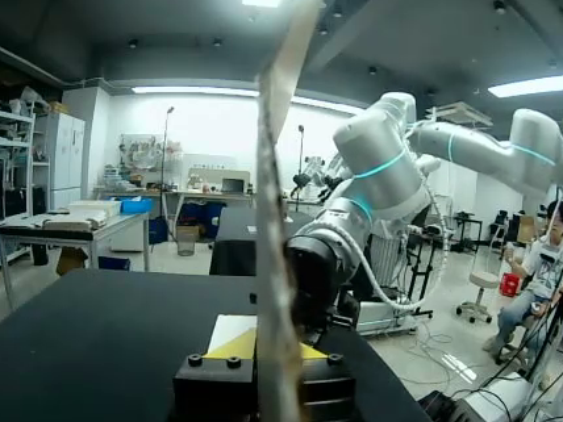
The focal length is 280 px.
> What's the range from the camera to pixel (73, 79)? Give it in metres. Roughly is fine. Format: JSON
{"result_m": 3.13}
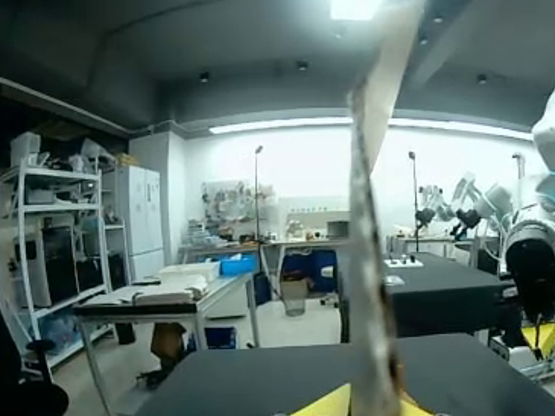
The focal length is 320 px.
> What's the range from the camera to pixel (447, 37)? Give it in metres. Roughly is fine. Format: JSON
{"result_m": 2.65}
